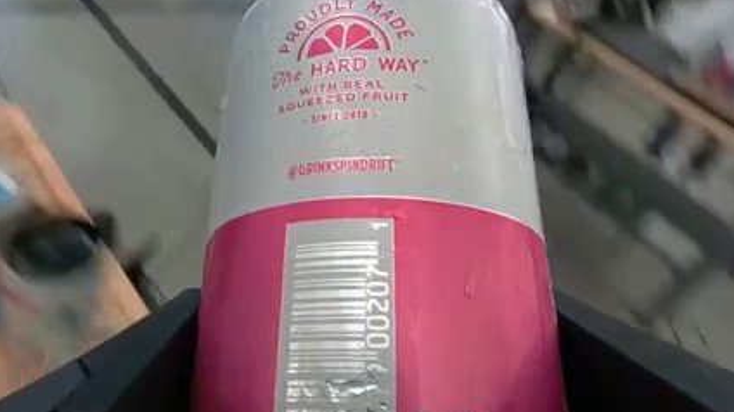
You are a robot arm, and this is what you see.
- distant one of the pink-and-white can at [367, 158], the point at [715, 18]: the point at [715, 18]
- range to the point at [186, 19]: 295 centimetres
- camera range to the point at [263, 38]: 10 centimetres
- d(the point at [473, 241], the pink-and-white can at [367, 158]): 2 centimetres
- the point at [345, 373] z distance from camera: 7 centimetres
- the point at [473, 241] distance from viewpoint: 8 centimetres
- distance camera to the point at [719, 310]: 286 centimetres
